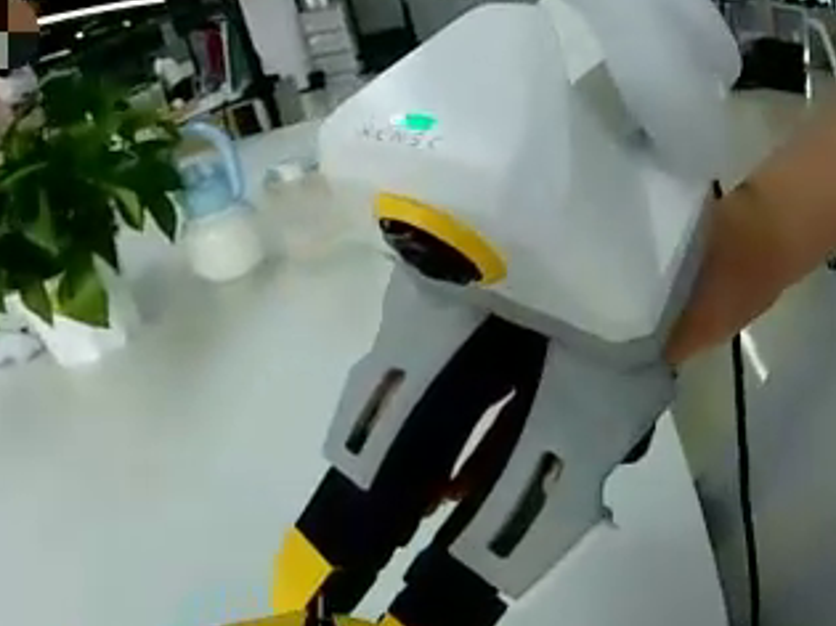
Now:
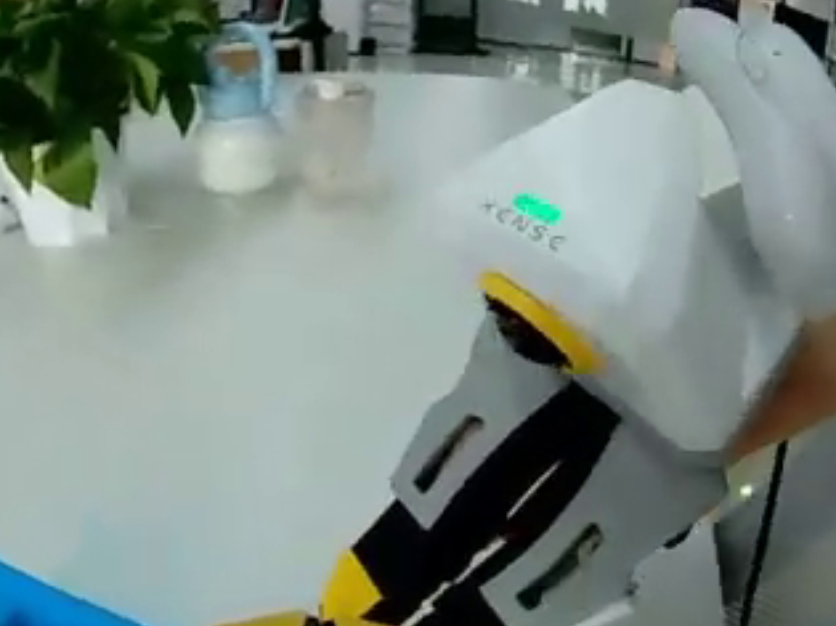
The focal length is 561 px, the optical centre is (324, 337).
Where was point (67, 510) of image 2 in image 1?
[162, 587]
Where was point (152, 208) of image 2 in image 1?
[161, 310]
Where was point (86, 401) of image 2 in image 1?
[152, 495]
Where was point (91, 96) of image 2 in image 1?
[84, 228]
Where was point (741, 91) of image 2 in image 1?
moved
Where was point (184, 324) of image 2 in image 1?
[217, 411]
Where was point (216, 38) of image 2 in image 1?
[178, 146]
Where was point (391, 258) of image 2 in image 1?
[379, 308]
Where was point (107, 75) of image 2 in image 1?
[91, 203]
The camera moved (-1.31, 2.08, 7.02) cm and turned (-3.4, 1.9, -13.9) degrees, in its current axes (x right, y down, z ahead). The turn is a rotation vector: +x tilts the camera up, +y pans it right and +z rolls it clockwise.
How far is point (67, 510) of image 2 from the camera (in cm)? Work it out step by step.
Match in image 1: (162, 587)
Lens distortion: too large to triangulate
Depth: about 28.9 cm
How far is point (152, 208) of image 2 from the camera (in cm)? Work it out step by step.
Match in image 1: (161, 310)
Lens distortion: too large to triangulate
Depth: about 65.8 cm
